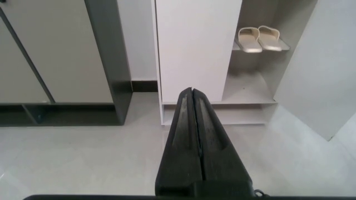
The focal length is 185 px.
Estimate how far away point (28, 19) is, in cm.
54.1
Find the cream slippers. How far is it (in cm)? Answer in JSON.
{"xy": [261, 39], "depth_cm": 67.4}
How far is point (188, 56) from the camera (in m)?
0.623
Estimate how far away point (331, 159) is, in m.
0.730
